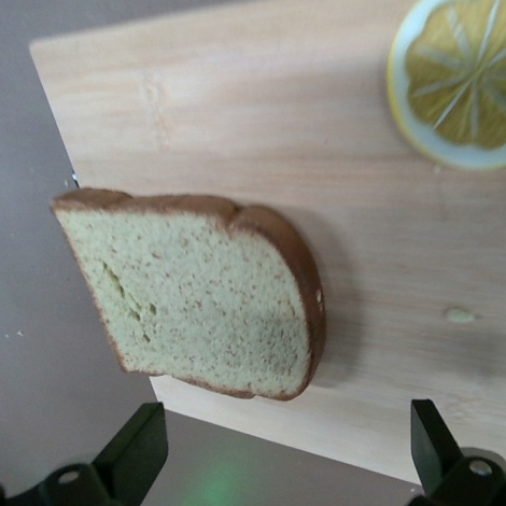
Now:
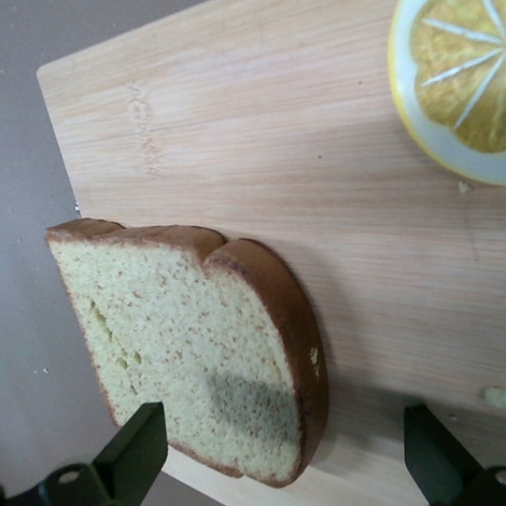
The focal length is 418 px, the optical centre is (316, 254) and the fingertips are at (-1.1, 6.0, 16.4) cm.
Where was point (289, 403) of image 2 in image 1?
[301, 333]
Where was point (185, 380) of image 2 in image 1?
[203, 324]
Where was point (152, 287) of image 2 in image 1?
[173, 249]
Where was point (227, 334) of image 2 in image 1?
[247, 283]
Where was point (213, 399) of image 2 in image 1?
[230, 337]
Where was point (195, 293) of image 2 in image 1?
[218, 252]
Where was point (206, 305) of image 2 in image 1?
[228, 261]
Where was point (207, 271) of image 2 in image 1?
[231, 234]
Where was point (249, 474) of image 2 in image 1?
[261, 393]
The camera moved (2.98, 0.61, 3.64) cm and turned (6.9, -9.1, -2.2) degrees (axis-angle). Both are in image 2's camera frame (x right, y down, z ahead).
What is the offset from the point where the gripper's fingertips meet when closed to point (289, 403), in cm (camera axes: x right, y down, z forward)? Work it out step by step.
In image 1: (301, 333)
Lens distortion: small
Without the rotation = (301, 333) rotated by (-6.9, 9.1, 2.2) degrees = (364, 388)
Parallax in x = 364 − 289 = 75 px
Pixels from centre = 364 − 316 = 48 px
Depth = (focal length × move right − pixels from centre × move ahead) / parallax = (418 × 2.98 − 48 × 3.64) / 75 = (1245.64 − 174.72) / 75 = 1070.92 / 75 = 14.3 cm
Right of the camera = (x − centre x) × depth / focal length = (289 − 316) × 14.3 / 418 = -0.9 cm
Down from the camera = (y − centre y) × depth / focal length = (403 − 254) × 14.3 / 418 = 5.1 cm
From the fingertips = (right, down, depth) − fingertips = (-0.9, 5.1, 14.3) − (-1.1, 6.0, 16.4) = (0.2, -0.9, -2.1) cm
Between the fingers? maybe
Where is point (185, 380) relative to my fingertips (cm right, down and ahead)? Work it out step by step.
In image 1: (203, 324)
Lens distortion: small
Without the rotation = (203, 324) rotated by (-6.9, 9.1, 2.2) degrees = (266, 371)
Parallax in x = 266 − 185 = 81 px
Pixels from centre = 266 − 316 = -50 px
Depth = (focal length × move right − pixels from centre × move ahead) / parallax = (418 × 2.98 − (-50) × 3.64) / 81 = (1245.64 − (-182)) / 81 = 1427.64 / 81 = 17.6 cm
Right of the camera = (x − centre x) × depth / focal length = (185 − 316) × 17.6 / 418 = -5.5 cm
Down from the camera = (y − centre y) × depth / focal length = (380 − 254) × 17.6 / 418 = 5.3 cm
From the fingertips = (right, down, depth) − fingertips = (-5.5, 5.3, 17.6) − (-1.1, 6.0, 16.4) = (-4.4, -0.7, 1.2) cm
Between the fingers? maybe
